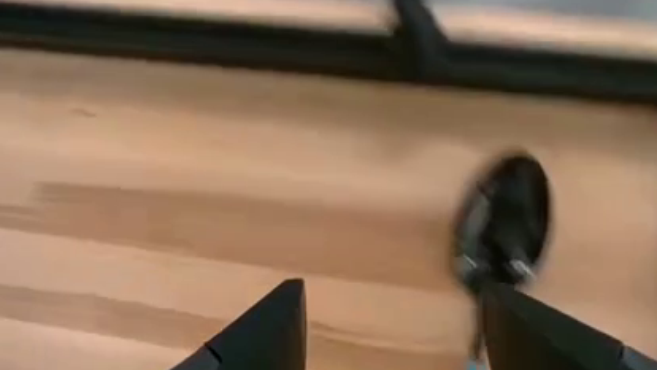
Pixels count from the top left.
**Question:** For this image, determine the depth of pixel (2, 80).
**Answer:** I'd estimate 294 mm.

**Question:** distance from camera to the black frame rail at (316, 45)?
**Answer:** Roughly 255 mm from the viewpoint.

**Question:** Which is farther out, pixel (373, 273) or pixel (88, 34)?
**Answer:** pixel (88, 34)

